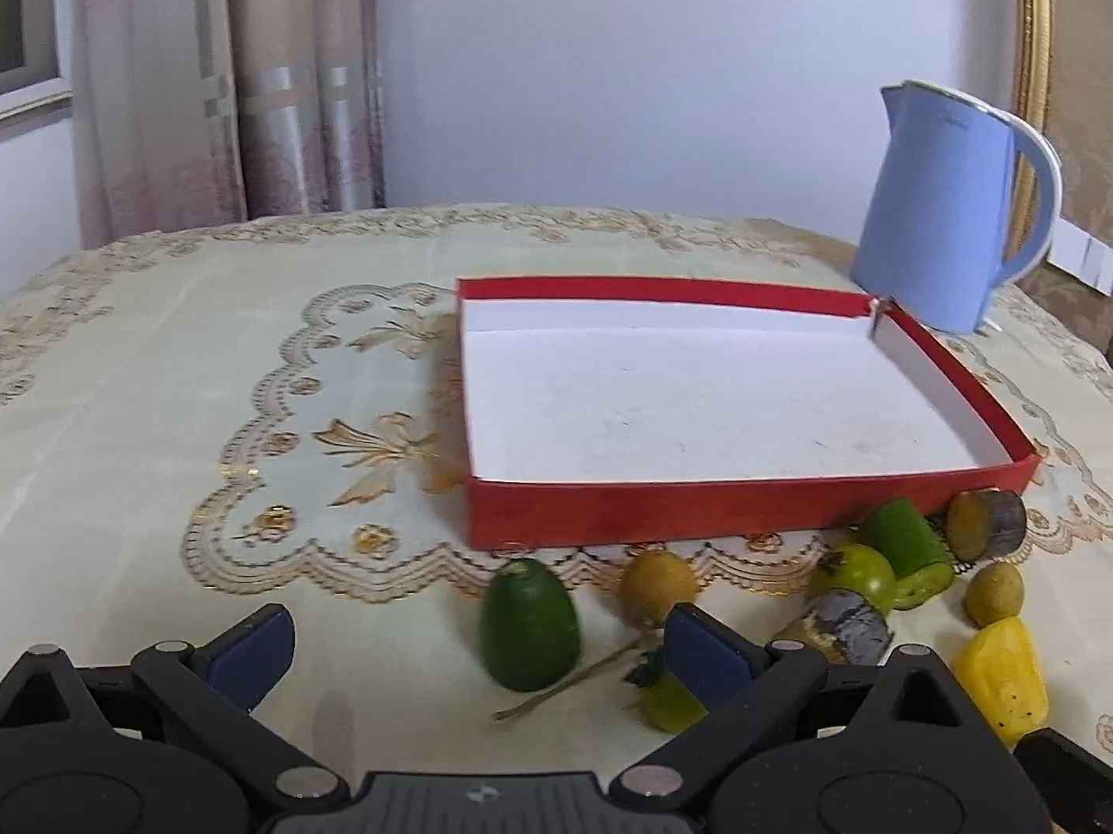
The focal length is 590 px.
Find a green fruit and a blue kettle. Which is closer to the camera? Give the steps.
Green fruit: at (531, 635), depth ≈ 16.6 cm
Blue kettle: at (936, 225), depth ≈ 37.9 cm
Depths: 16.6 < 37.9
Closer: green fruit
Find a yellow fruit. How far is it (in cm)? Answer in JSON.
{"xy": [657, 578], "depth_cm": 18.6}
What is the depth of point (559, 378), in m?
0.312
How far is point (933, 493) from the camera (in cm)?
21.2
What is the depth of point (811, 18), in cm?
76.4
